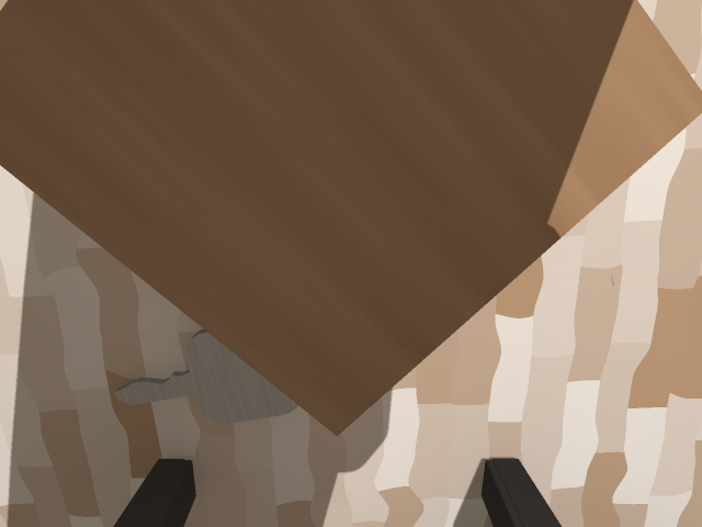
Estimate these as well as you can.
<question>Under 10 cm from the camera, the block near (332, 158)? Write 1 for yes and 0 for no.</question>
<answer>1</answer>
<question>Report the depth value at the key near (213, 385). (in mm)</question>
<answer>It's about 110 mm away.</answer>
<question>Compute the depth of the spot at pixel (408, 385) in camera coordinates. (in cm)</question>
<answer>Roughly 11.5 cm.</answer>
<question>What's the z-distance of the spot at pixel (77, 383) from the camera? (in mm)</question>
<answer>The camera is 112 mm from the spot at pixel (77, 383).</answer>
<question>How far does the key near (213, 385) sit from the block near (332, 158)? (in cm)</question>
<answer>Just about 8.4 cm.</answer>
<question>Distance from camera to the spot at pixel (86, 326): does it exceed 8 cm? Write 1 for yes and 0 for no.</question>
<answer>1</answer>
